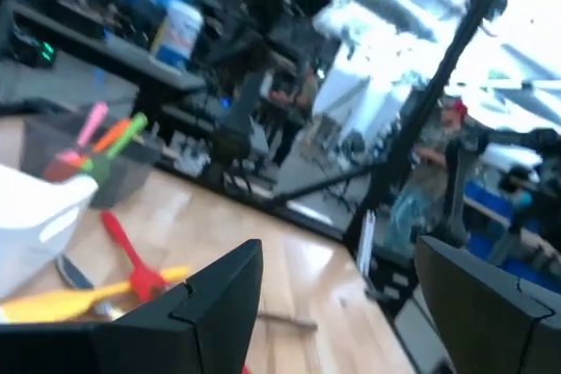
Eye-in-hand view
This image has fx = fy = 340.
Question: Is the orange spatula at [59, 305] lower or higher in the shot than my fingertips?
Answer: Lower.

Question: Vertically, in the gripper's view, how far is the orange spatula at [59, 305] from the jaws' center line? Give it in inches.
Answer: Down: 5.1 inches.

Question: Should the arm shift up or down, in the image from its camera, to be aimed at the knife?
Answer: Down.

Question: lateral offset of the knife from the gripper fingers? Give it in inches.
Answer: Left: 9.3 inches.

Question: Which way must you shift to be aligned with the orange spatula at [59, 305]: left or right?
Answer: Left.

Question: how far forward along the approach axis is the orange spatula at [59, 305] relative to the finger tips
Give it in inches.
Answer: 5.2 inches.

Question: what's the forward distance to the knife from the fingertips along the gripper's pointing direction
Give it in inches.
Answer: 7.1 inches.

